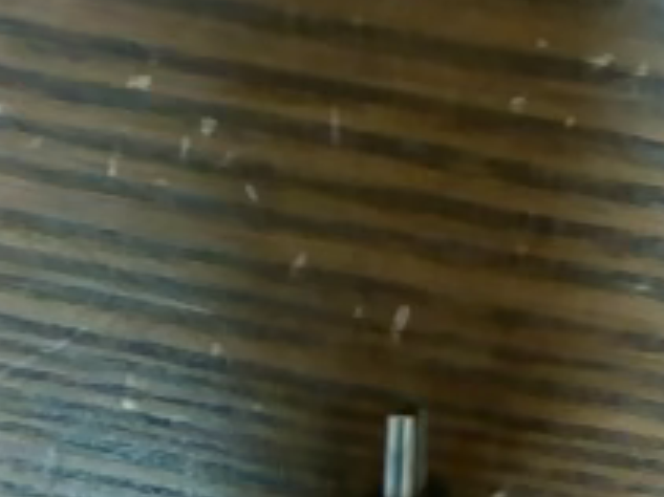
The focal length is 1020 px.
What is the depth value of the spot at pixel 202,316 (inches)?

3.5 in

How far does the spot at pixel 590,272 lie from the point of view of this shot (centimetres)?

8.2 cm

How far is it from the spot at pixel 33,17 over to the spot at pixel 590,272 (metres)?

0.048 m

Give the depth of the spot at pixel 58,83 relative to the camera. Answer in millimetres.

85 mm

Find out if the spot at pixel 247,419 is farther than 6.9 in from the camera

nope

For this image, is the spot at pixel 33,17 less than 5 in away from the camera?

yep

